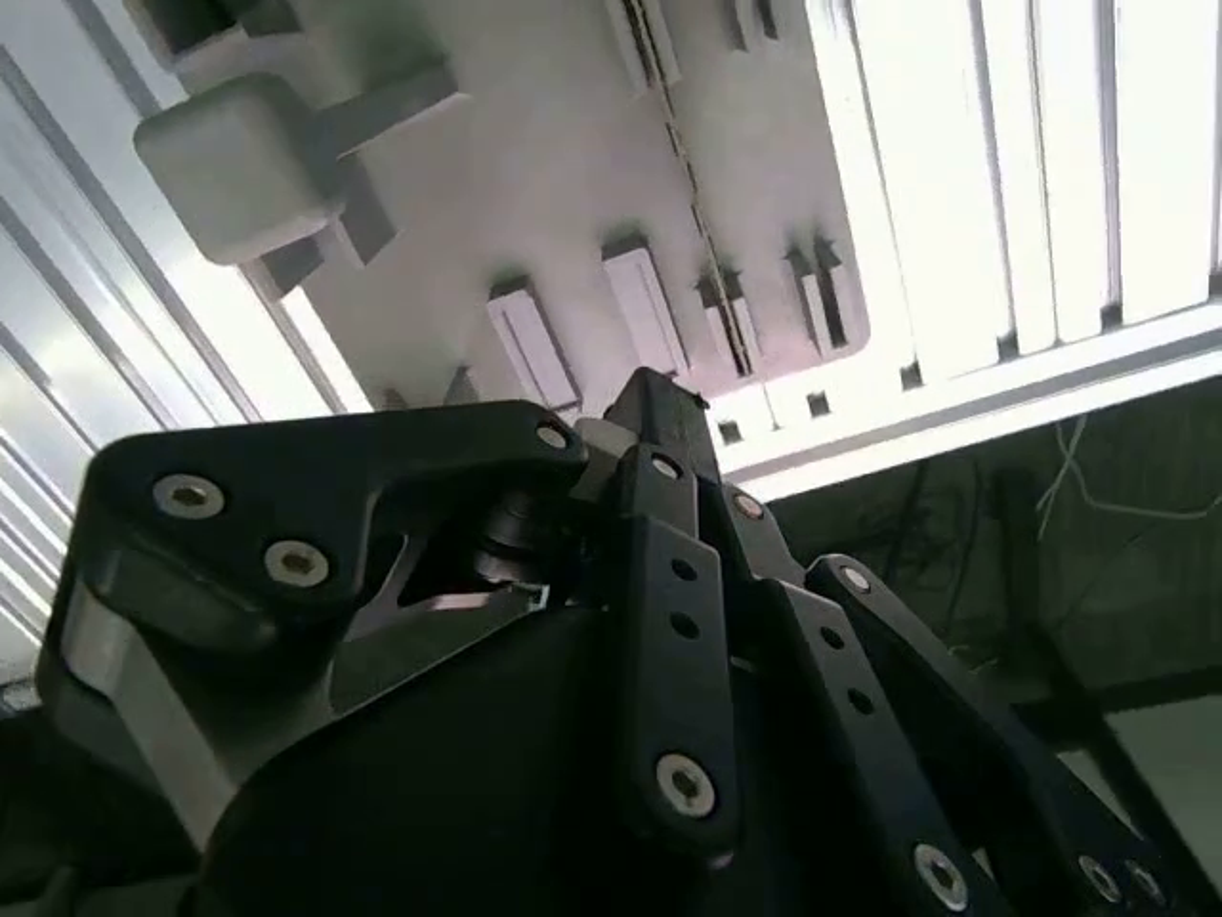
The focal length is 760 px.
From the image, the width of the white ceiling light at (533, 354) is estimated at 0.019 metres.
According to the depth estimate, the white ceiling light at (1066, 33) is 0.250 metres from the camera.
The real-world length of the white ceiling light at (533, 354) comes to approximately 0.051 metres.
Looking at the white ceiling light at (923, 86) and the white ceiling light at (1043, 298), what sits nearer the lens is the white ceiling light at (923, 86).
